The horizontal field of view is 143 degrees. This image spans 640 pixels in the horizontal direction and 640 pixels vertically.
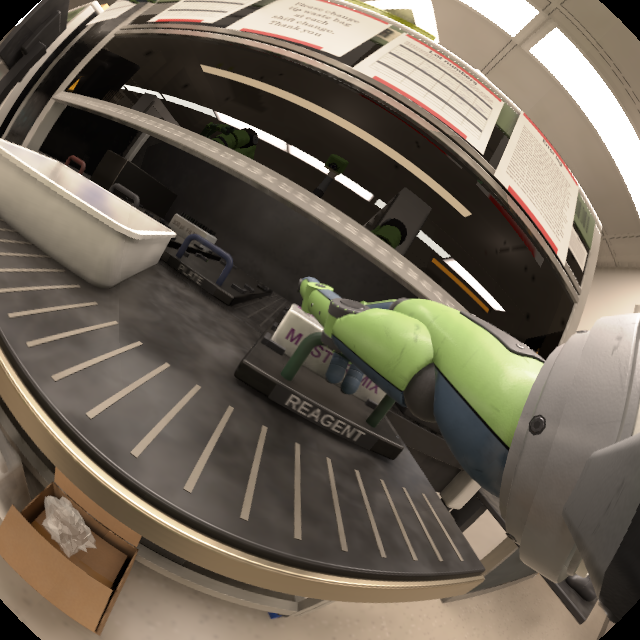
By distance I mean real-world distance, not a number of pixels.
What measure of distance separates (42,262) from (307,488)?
0.730 ft

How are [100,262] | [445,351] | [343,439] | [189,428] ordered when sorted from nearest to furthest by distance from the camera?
[445,351] < [189,428] < [100,262] < [343,439]

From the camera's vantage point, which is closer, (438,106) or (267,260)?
(438,106)

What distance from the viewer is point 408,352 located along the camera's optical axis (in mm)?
80

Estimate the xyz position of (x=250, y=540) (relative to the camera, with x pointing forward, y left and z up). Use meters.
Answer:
(0.062, 0.024, -0.075)

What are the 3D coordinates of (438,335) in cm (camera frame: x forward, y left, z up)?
(7.9, -3.9, -0.5)

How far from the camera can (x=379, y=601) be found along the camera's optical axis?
65 millimetres

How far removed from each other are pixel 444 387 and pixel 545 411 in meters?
0.032

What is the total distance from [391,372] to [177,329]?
166 mm

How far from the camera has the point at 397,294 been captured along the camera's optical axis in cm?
110.8

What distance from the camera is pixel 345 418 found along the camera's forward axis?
0.583 feet

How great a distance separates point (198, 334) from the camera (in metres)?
0.197

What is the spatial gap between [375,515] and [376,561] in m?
0.035

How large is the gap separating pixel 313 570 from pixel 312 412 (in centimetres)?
11.3

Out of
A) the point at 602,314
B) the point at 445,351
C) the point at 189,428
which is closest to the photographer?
the point at 445,351

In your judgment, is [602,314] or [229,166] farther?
[602,314]

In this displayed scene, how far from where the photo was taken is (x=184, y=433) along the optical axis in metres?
0.092

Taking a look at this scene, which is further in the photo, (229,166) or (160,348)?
(229,166)

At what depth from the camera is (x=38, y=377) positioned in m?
0.052

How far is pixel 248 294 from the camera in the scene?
438mm

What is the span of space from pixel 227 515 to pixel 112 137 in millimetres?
1502

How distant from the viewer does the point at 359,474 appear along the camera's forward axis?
14.3 centimetres

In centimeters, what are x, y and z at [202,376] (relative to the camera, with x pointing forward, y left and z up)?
(14.5, 7.3, -3.5)
